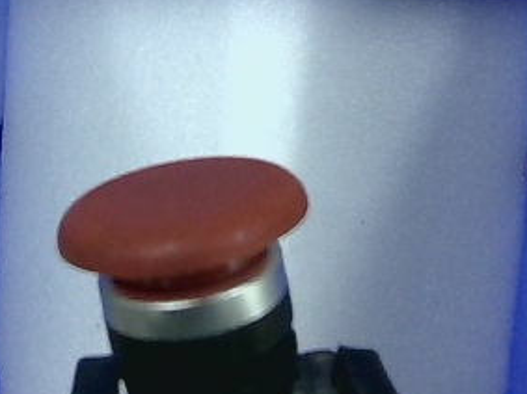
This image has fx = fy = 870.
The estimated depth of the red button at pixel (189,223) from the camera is 14 centimeters.
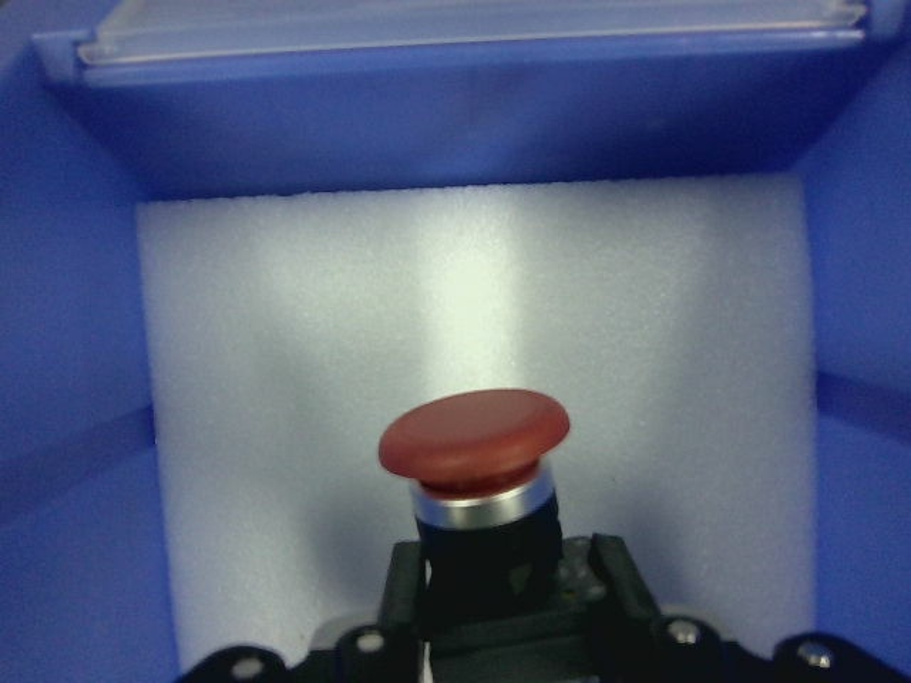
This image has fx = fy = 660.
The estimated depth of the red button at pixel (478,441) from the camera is 14 centimeters.
